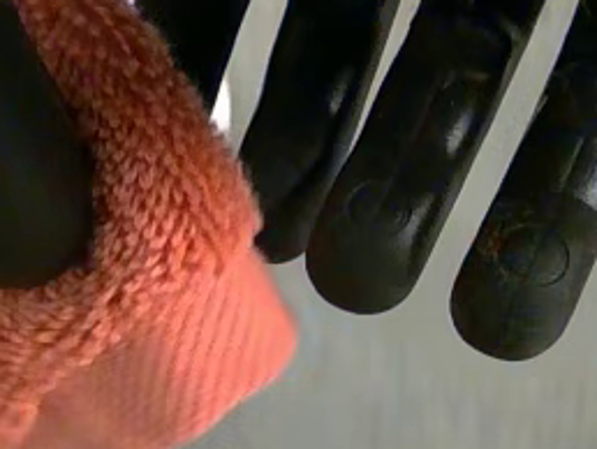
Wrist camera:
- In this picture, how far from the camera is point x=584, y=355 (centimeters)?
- 66.9 centimeters
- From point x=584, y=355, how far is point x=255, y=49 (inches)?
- 12.6 inches
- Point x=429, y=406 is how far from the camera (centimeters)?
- 70.9 centimeters
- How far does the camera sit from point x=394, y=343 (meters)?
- 0.695 meters
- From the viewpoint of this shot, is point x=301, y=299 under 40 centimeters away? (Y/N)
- N
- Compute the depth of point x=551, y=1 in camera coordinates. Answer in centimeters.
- 58.9 centimeters
